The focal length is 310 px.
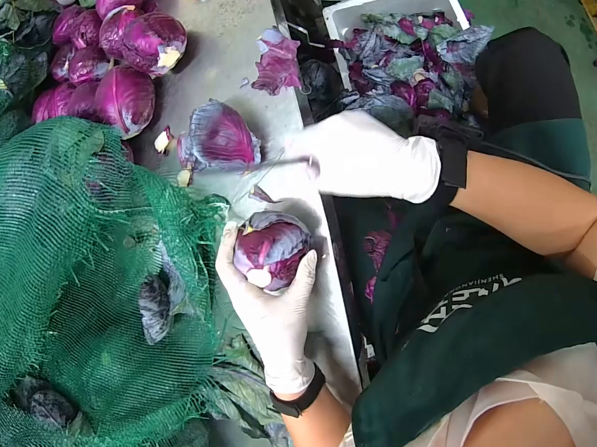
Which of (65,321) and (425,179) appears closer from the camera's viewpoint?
(425,179)

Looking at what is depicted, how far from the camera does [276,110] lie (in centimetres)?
37.2

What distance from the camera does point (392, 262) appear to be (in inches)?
17.94

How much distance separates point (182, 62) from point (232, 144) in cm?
16.9

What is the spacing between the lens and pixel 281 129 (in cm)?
37.4

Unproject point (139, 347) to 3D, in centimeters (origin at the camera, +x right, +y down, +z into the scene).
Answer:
(-26.6, 20.2, 44.1)

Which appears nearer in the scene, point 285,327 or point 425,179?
point 425,179

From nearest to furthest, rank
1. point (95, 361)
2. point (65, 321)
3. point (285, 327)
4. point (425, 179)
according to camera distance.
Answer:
1. point (425, 179)
2. point (285, 327)
3. point (95, 361)
4. point (65, 321)

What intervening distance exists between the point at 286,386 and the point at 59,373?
0.466 metres

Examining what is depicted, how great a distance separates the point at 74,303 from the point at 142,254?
197mm

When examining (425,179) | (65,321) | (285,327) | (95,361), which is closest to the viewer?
(425,179)

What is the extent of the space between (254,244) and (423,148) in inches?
7.09

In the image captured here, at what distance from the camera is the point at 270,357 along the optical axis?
0.298 m

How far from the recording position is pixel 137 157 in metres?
0.464

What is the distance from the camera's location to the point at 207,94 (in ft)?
1.351

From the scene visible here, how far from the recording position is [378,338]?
439 millimetres

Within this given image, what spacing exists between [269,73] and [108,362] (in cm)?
50.7

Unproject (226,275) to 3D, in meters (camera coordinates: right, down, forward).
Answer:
(-0.071, 0.051, 0.304)

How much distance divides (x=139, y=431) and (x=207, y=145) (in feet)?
1.461

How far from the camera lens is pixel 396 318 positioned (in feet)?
1.392

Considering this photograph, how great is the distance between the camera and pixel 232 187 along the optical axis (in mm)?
414

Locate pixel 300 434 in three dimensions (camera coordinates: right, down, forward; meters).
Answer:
(0.001, 0.247, 0.306)

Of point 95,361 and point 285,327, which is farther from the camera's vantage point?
point 95,361
